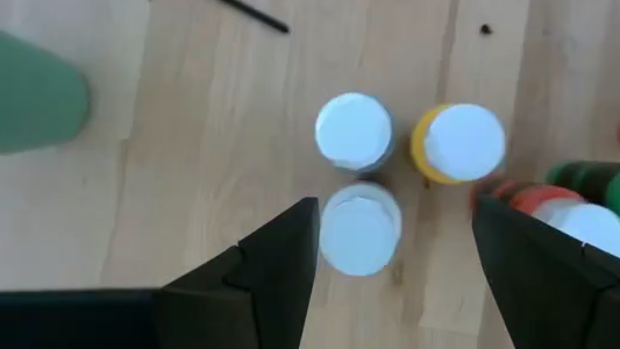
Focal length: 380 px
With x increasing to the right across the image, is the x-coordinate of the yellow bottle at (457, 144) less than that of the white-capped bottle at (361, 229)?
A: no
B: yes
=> A: no
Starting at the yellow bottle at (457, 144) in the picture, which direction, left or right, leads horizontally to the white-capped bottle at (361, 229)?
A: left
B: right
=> A: left
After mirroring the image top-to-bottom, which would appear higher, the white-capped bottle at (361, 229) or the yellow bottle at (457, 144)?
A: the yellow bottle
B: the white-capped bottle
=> B: the white-capped bottle
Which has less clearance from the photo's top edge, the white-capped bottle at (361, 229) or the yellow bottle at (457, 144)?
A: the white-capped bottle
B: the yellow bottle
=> B: the yellow bottle
